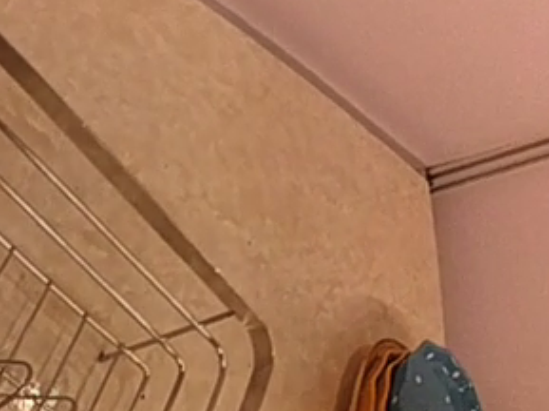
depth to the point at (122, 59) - 50.4 cm
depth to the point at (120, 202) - 46.0 cm
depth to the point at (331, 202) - 70.8 cm
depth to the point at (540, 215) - 93.0 cm
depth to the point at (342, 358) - 64.4 cm
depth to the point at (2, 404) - 33.7 cm
